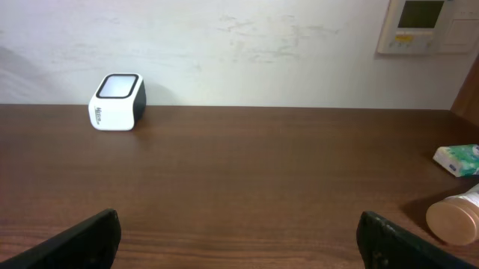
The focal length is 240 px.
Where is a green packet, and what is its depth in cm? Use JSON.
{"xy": [456, 157], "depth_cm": 38.9}
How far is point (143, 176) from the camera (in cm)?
38.3
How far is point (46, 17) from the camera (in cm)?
52.9
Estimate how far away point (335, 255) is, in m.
0.269
